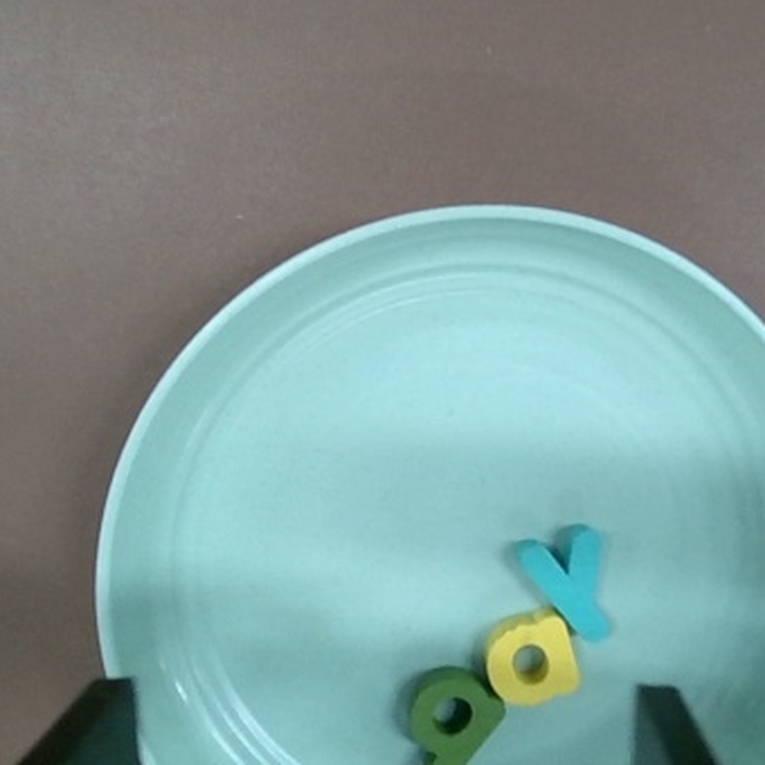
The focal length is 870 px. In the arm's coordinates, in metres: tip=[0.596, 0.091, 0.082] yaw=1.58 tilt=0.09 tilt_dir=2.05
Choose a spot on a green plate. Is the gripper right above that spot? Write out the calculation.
Green plate: at (403, 412)
Where the gripper would land: (387, 581)
Error right in the image ≈ 0.005 m
Error up in the image ≈ 0.047 m
Image right, in the arm's axes = (cos(yaw), sin(yaw)) = (cos(1.58), sin(1.58)) = (-0.009, 1.000)
Image up, in the arm's axes = (-sin(yaw), cos(yaw)) = (-1.000, -0.009)
Move = error right · image right + error up · image up = 0.005 · (-0.009, 1.000) + 0.047 · (-1.000, -0.009) = (-0.047, 0.005) m
Goal = tip + move = (0.596, 0.091) + (-0.047, 0.005) = (0.549, 0.096) m
Distance to move = √((-0.047)² + 0.005²) = 0.047 m
Lined up (within 0.02 m)? 0.047 ≥ 0.02, so no
